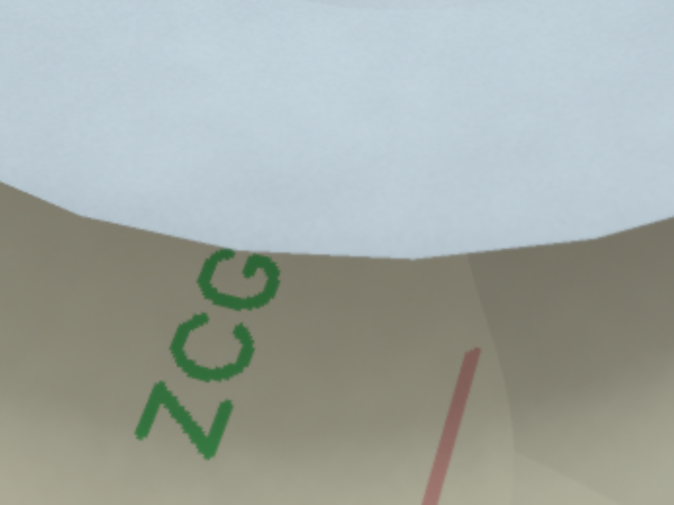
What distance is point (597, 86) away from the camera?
0.129 metres

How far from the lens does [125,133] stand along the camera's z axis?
0.131 metres

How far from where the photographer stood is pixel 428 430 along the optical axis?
0.422ft

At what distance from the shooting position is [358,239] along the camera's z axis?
0.376 ft

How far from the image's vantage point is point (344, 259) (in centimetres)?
14.0

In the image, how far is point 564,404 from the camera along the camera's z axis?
0.417ft

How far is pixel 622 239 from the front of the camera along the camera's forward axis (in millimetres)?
135

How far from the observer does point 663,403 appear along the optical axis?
125 mm
